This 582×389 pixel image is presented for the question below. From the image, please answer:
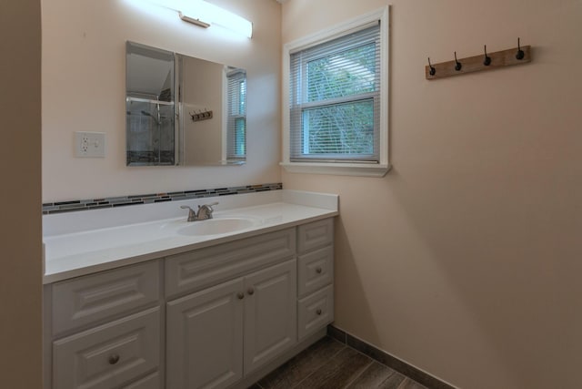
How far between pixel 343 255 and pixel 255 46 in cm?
152

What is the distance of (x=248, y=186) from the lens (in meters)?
2.18

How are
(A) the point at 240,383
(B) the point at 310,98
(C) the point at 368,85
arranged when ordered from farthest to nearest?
1. (B) the point at 310,98
2. (C) the point at 368,85
3. (A) the point at 240,383

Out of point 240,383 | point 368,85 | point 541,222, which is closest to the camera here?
point 541,222

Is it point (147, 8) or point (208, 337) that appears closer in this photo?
point (208, 337)

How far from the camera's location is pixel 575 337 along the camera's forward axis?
48.5 inches

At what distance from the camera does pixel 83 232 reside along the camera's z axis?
4.76 feet

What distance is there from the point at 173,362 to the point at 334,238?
116cm

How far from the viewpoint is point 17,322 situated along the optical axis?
0.47m

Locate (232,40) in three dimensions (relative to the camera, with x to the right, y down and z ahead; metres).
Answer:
(-0.37, -0.98, 2.01)

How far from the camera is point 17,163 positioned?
0.46 m

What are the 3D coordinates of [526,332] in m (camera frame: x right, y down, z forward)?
(1.01, 0.59, 1.34)

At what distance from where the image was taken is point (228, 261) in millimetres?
1425

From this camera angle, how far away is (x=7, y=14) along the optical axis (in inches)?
17.5

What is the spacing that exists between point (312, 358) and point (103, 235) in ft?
4.35

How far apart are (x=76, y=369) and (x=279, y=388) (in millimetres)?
975

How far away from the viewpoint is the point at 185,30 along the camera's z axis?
1.78 m

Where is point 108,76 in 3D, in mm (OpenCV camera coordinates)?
(-879, -570, 1518)

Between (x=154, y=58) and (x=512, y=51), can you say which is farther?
(x=154, y=58)

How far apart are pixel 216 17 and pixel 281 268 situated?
1509mm

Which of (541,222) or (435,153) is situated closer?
(541,222)

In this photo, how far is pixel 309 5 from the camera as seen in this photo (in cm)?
212

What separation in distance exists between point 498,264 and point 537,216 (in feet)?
0.87
